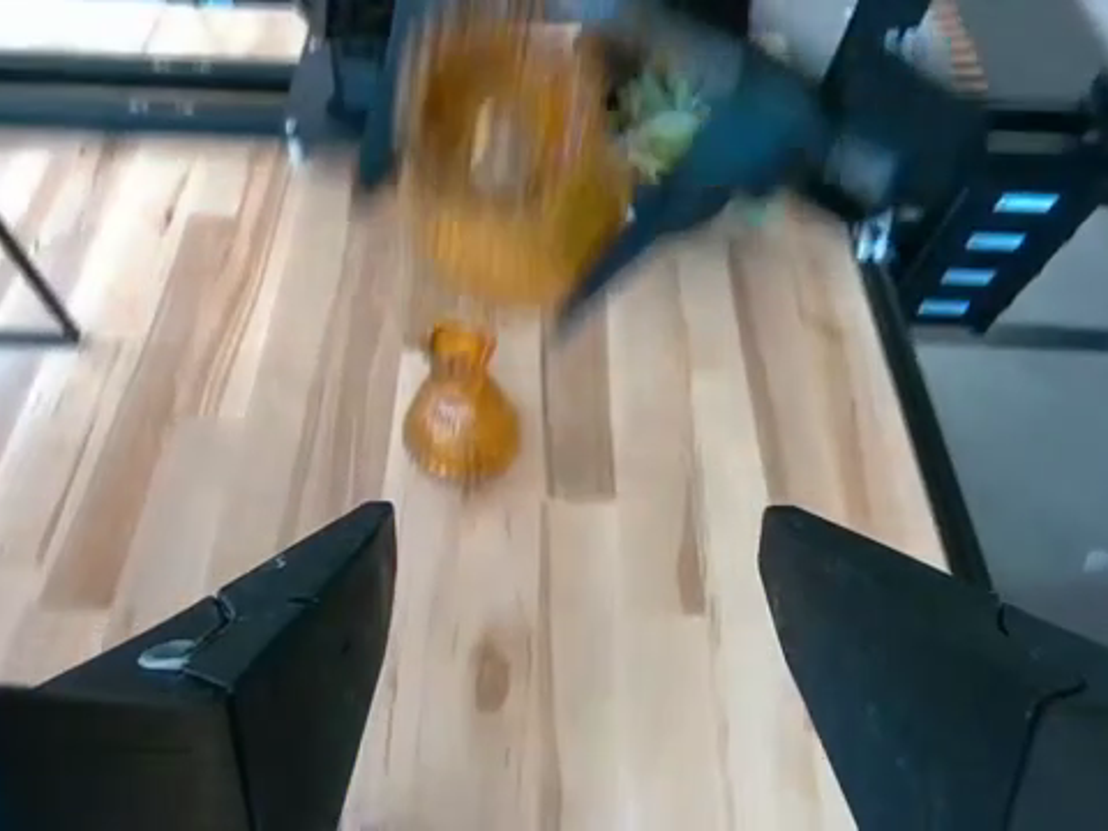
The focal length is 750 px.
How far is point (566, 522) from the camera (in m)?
0.421
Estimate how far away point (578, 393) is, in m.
0.470
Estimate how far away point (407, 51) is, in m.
0.185
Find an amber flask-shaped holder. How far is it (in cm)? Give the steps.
Position in the image: (458, 416)
Edges: (417, 392), (515, 419)
Apparent span = sqrt((515 - 417)**2 + (419 - 392)**2) = 102 px
Actual span ~ 5.8 cm
Depth = focal length * actual span / apparent span = 750 * 5.8 / 102 = 42.6 cm
